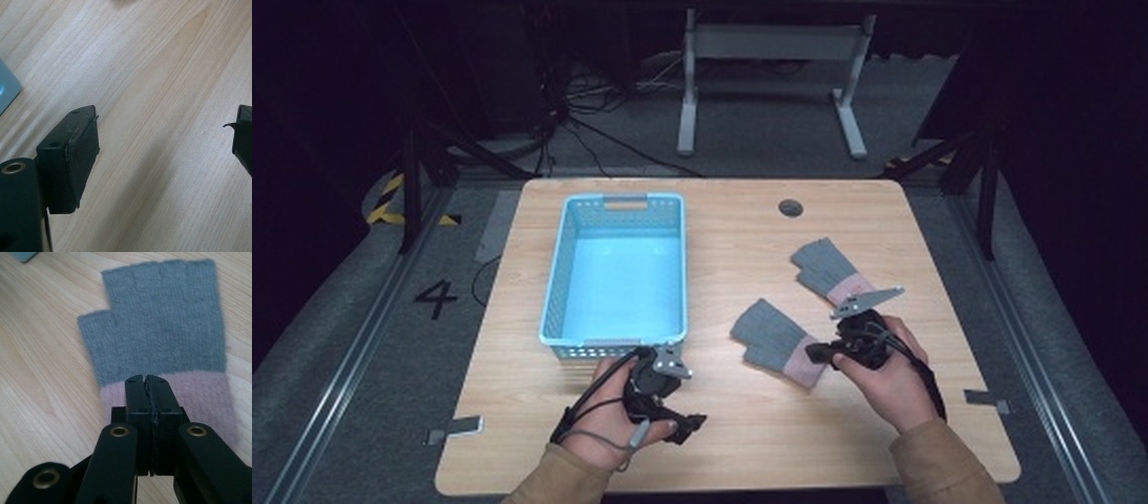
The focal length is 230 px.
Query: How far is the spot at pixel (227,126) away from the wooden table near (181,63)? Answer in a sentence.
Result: The distance from the spot at pixel (227,126) to the wooden table near (181,63) is 5.8 cm.
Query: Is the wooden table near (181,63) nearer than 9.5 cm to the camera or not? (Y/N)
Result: N
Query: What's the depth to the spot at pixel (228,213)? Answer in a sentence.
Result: Along the camera's viewing axis, the spot at pixel (228,213) is 14.1 cm out.
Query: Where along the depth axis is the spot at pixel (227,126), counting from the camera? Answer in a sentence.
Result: The spot at pixel (227,126) has a depth from the camera of 15.7 cm.
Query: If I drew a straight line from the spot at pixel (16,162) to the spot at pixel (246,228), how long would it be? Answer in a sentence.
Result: The distance of the spot at pixel (16,162) from the spot at pixel (246,228) is about 13.9 cm.
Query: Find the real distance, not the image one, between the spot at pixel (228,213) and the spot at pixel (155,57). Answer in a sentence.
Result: In the real scene, the spot at pixel (228,213) and the spot at pixel (155,57) are separated by 12.0 cm, point to point.
